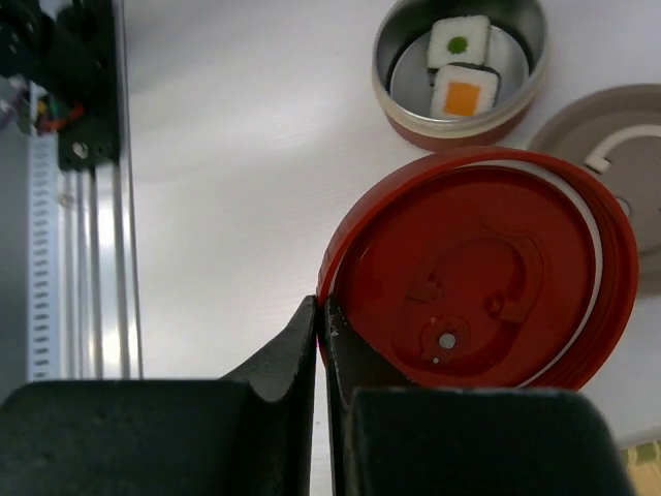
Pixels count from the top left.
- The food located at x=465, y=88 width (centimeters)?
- 3.9 centimeters
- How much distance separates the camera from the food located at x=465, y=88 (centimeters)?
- 26.2 centimeters
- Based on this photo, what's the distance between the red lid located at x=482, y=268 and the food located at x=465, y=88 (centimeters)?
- 16.2 centimeters
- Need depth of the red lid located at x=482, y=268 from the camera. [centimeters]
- 14.9 centimeters
